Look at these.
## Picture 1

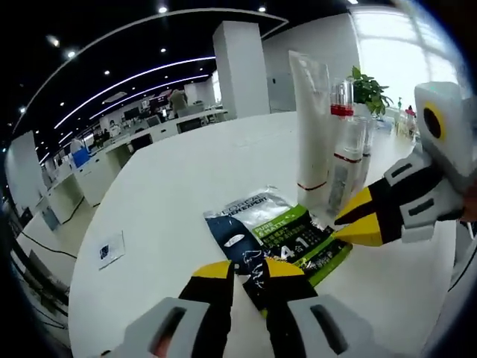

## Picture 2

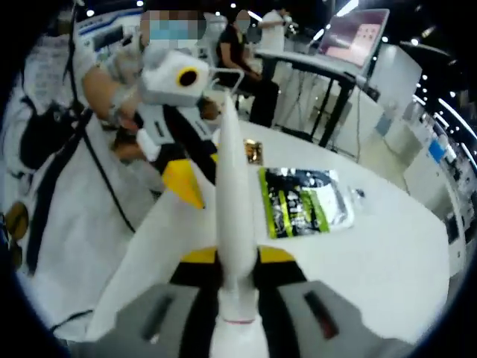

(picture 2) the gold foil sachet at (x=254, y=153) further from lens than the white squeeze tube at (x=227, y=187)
Yes.

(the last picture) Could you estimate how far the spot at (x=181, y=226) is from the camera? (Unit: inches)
7.2 in.

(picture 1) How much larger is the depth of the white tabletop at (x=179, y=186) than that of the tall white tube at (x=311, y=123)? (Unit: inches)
6.3 in.

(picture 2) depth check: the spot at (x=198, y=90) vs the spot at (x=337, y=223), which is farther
The spot at (x=337, y=223).

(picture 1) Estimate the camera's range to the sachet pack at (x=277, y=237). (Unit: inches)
6.5 in.

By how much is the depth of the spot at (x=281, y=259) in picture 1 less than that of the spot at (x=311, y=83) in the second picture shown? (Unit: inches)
40.7 in.

